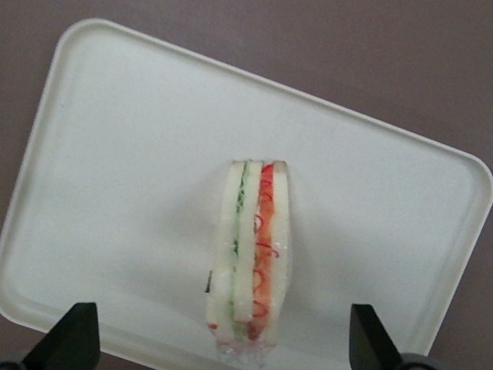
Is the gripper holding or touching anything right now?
No, its two dark fingers are open and don't appear to be holding anything.
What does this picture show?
The picture shows a layered sandwich with white bread and green and red fillings in clear wrapping, lying on an off-white tray on a brownish surface, with two black gripper fingers at the bottom edge.
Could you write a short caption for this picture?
A wrapped sandwich lies on a pale tray, seen from above by a robot's gripper camera.
how far ahead along the gripper direction is the tray at (124, 180)
Measure in centimetres.
20.3
Where is the tray at (124, 180) left-right relative to the gripper fingers, and how far? Measure in centimetres.
10.1 to the left
